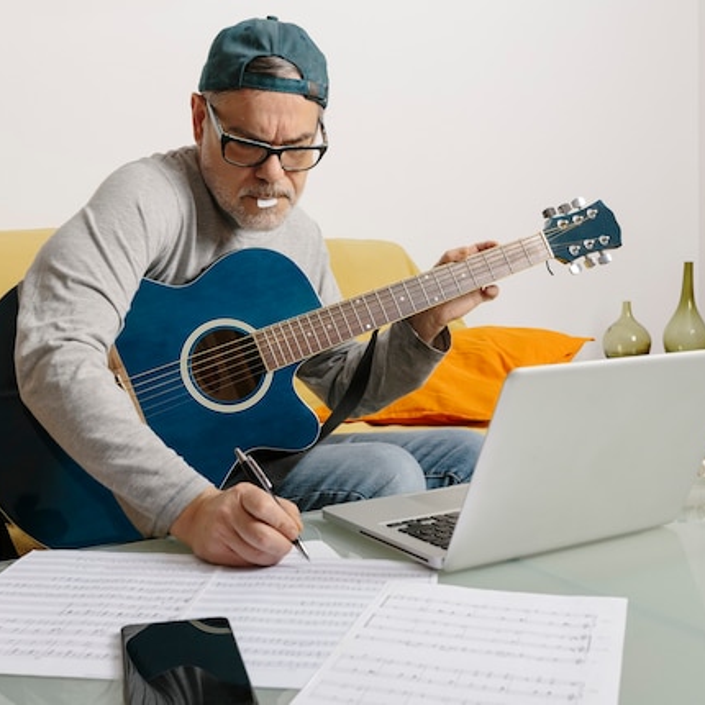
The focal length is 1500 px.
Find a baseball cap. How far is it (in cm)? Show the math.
Pixel: (264, 45)
Edge pixels: (210, 54), (325, 64)
Size in pixels = √((325 - 210)² + (64 - 54)²) = 115 px
Real size ≈ 16.3 cm
Depth = focal length × real size / size in pixels = 1500 × 16.3 / 115 = 212.6 cm
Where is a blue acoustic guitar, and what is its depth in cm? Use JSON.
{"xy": [217, 368], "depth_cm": 208.9}
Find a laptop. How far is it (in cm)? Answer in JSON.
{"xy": [566, 459], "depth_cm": 157.5}
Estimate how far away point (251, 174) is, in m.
2.129
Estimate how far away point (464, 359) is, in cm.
305.0
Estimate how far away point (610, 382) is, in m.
1.549
